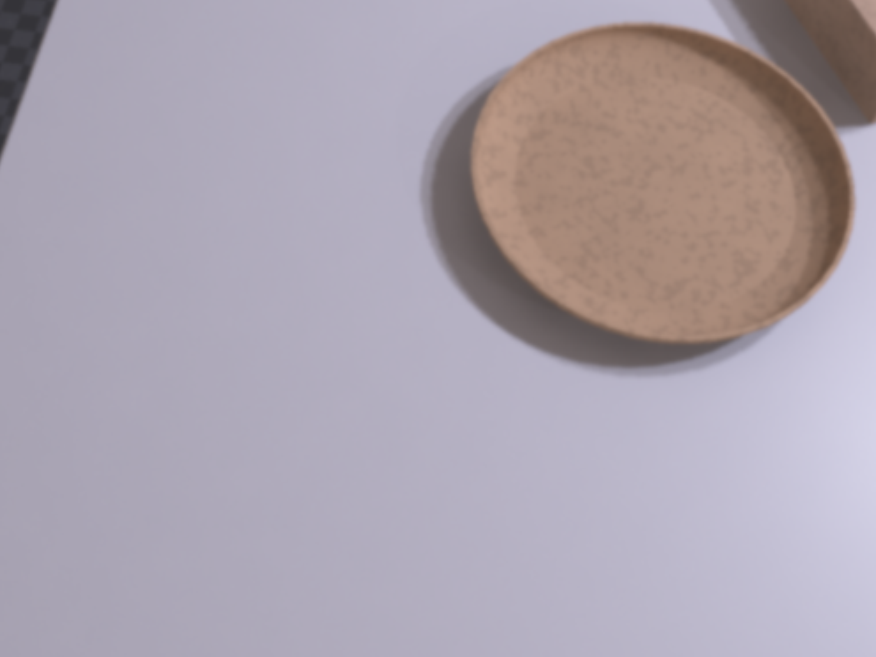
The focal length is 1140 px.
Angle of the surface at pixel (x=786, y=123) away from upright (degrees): 64 deg
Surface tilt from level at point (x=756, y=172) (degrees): 0 deg
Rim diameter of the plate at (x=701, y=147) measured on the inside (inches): 6 inches
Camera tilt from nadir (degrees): 27 deg
